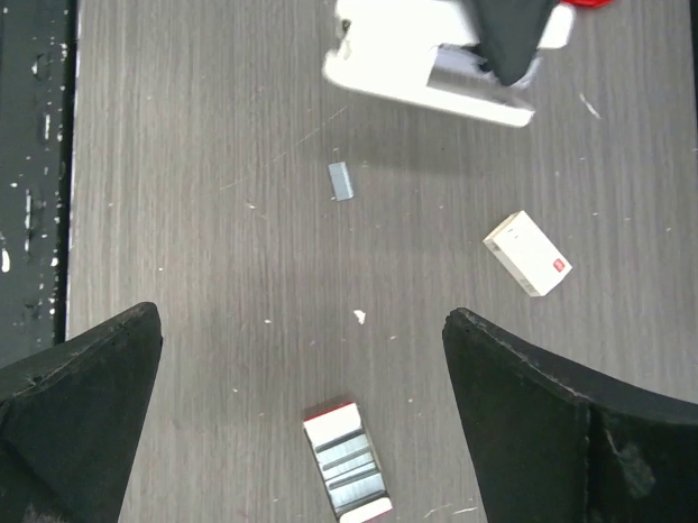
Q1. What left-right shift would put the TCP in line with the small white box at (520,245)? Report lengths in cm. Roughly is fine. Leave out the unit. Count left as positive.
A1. -15

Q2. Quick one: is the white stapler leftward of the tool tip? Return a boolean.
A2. False

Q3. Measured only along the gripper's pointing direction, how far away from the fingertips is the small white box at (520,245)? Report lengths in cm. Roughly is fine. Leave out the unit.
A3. 14

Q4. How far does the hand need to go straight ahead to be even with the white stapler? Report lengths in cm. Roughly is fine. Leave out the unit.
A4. 12

